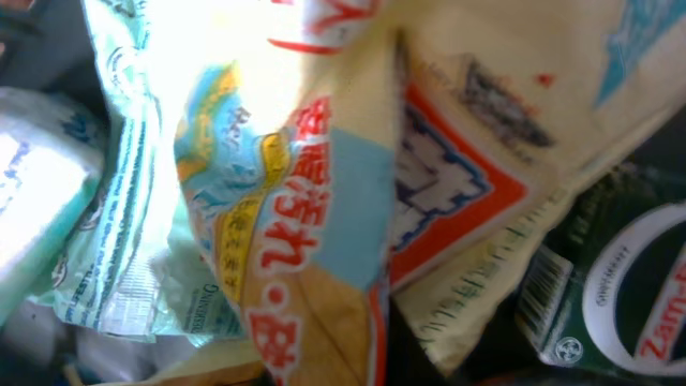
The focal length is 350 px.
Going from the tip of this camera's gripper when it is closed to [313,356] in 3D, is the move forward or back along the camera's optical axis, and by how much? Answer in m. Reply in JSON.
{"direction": "back", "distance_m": 0.032}

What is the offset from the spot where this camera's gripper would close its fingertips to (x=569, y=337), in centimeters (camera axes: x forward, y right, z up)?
(0.7, 6.7, -0.9)

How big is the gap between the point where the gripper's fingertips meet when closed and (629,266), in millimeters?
81

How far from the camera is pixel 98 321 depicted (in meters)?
0.09

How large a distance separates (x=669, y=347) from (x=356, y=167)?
11.1 cm

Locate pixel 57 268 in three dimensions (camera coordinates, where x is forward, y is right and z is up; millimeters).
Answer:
(89, -75, -19)

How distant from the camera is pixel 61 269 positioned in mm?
89

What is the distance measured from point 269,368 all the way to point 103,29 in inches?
3.33

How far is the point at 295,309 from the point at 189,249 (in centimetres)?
4.5

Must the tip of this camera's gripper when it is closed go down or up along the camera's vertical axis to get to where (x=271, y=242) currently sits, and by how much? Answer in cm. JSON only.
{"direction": "up", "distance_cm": 2.4}

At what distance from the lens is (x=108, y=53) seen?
82mm

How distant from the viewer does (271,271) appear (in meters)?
0.07

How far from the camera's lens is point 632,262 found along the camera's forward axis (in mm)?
96

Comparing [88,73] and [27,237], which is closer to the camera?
[27,237]

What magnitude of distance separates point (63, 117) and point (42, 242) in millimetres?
32

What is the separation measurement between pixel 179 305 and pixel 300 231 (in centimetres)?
5.3

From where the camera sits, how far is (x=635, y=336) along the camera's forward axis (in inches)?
3.94

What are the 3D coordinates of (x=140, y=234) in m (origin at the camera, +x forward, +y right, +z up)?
(0.091, -0.054, -0.011)

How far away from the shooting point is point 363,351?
6.3 centimetres

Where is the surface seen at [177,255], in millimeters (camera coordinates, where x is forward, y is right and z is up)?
(94, -46, -17)

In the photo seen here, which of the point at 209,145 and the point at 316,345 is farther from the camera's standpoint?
the point at 209,145

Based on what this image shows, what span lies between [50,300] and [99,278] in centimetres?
1.6

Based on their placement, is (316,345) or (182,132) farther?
(182,132)

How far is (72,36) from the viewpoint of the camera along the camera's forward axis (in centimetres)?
9.5

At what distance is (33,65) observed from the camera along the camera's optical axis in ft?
0.31
